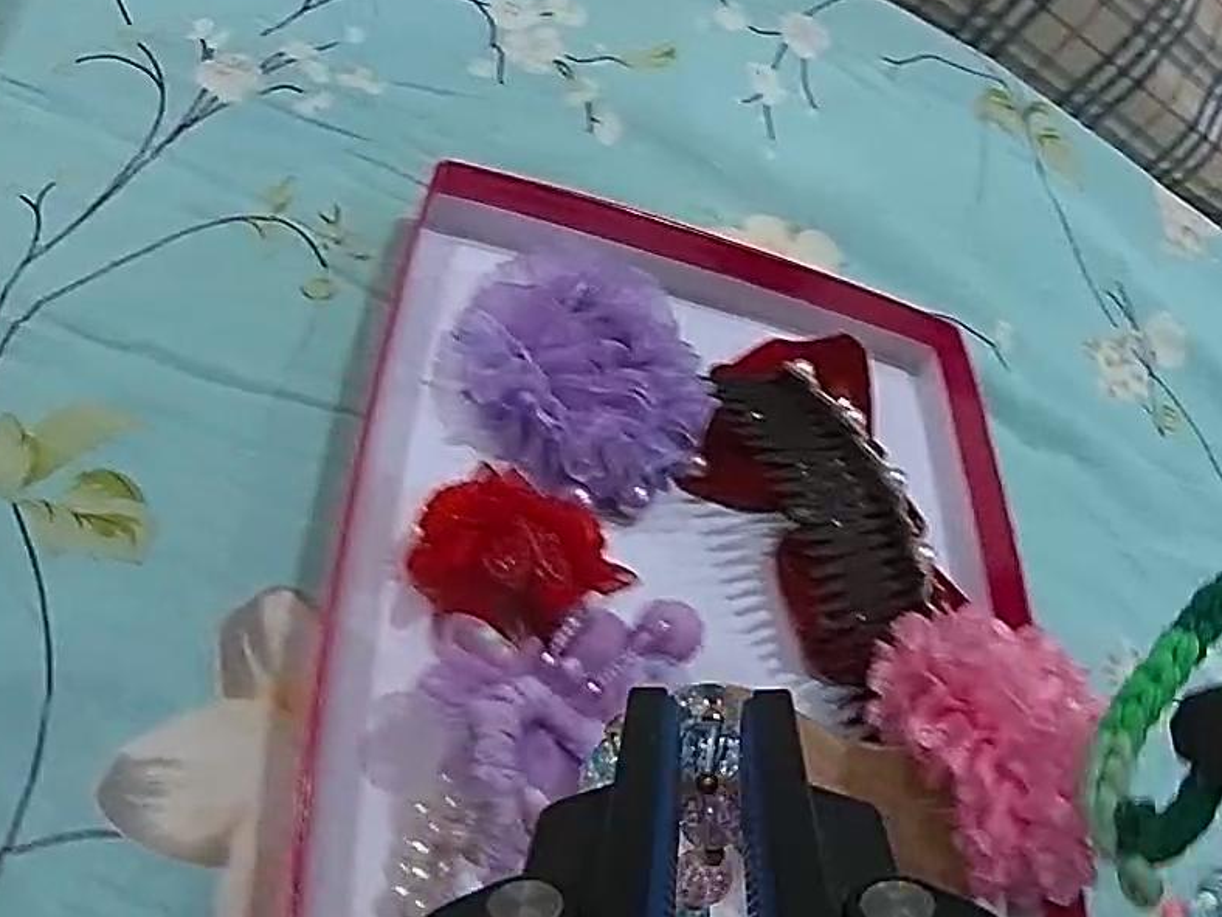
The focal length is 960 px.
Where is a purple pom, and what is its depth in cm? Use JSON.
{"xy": [574, 368], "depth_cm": 27.4}
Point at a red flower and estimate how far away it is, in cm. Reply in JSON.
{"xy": [514, 556], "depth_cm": 22.7}
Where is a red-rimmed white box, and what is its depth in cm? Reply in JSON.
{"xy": [737, 297], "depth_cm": 35.1}
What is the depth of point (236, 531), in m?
0.228
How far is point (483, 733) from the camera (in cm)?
20.3
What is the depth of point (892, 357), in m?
0.380
